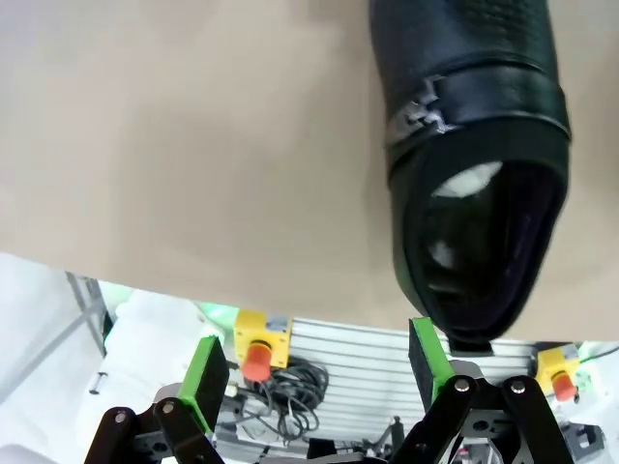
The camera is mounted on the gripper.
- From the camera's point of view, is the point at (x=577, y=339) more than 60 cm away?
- No
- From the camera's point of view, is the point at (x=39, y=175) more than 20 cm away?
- Yes
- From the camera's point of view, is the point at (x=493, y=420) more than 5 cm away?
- Yes
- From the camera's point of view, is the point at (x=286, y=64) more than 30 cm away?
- No
